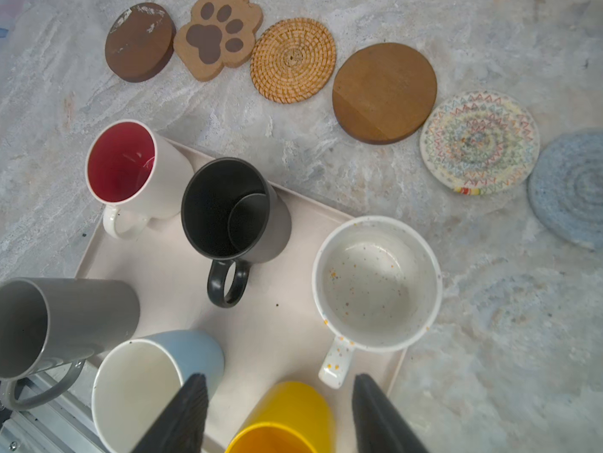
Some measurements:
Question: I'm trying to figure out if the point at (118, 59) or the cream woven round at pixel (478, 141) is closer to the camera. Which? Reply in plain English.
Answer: Pretty sure it's the cream woven round at pixel (478, 141).

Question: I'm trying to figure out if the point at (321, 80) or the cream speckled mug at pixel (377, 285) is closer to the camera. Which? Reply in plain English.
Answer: Pretty sure it's the cream speckled mug at pixel (377, 285).

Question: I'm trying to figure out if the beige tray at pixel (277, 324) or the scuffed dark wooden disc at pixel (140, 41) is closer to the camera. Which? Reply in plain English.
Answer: Pretty sure it's the beige tray.

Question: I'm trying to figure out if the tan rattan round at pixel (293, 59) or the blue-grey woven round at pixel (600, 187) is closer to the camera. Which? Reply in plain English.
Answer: Pretty sure it's the blue-grey woven round.

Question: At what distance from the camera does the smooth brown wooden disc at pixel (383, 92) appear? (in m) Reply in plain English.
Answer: Depth: 0.321 metres.

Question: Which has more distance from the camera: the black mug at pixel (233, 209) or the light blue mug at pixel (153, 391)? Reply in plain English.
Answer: The black mug is further.

